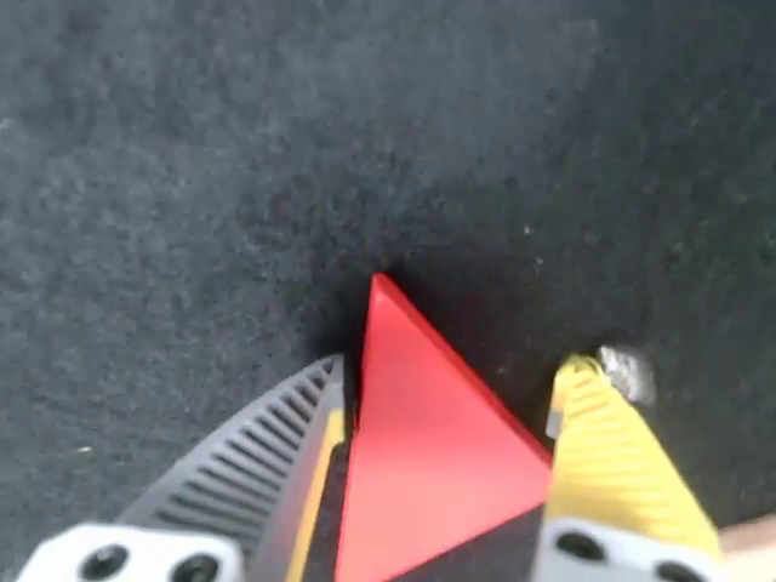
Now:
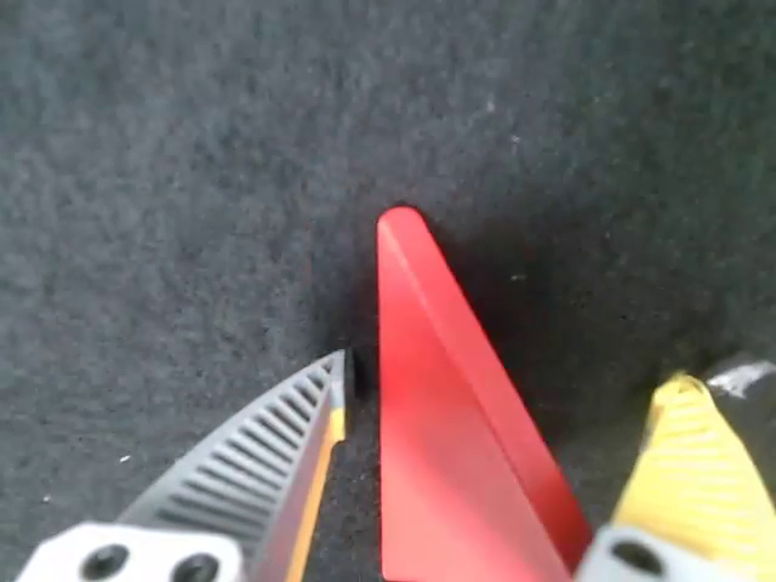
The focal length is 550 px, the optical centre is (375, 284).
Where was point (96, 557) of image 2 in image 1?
on the gripper
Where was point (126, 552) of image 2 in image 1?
on the gripper
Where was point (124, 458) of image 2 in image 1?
[82, 451]
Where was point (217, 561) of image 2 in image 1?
on the gripper
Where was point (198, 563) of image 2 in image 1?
on the gripper
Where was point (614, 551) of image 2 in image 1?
on the gripper
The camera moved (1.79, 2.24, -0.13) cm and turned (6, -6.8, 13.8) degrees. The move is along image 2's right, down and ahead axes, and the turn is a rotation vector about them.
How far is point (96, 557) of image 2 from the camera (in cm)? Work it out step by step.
In image 1: it moves with the camera, so can't triangulate
Depth ≈ 7.0 cm
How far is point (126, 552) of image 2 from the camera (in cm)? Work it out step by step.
In image 1: it moves with the camera, so can't triangulate
Depth ≈ 7.1 cm
